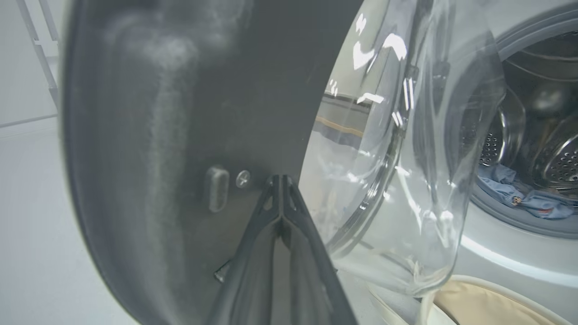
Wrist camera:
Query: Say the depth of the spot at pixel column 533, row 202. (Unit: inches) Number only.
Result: 14.5
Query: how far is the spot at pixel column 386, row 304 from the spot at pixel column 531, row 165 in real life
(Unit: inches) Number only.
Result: 14.7
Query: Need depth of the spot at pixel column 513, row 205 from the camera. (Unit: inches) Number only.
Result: 14.8
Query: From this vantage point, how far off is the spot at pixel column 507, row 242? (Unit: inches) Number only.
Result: 15.0
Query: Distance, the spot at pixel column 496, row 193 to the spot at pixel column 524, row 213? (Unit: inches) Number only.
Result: 2.0
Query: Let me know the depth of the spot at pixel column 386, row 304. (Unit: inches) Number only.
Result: 14.8
